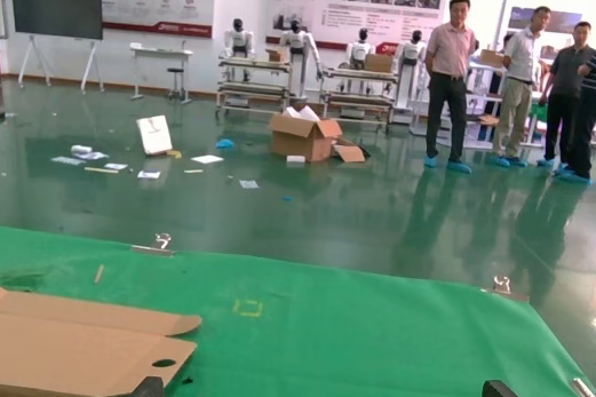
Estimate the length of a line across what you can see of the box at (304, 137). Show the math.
Real span ≈ 58.0 cm
Edges: (272, 134), (331, 141)
Apparent span = √((331 - 272)² + (141 - 134)²) = 59 px
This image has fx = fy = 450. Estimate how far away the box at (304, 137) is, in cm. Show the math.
Depth = focal length · real span / apparent span = 450 · 58.0 / 59 = 442.4 cm
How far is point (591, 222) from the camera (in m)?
3.457
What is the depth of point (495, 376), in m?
0.537
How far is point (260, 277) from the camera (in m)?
0.715
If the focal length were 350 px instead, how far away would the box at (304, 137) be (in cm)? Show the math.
Depth = focal length · real span / apparent span = 350 · 58.0 / 59 = 344.1 cm
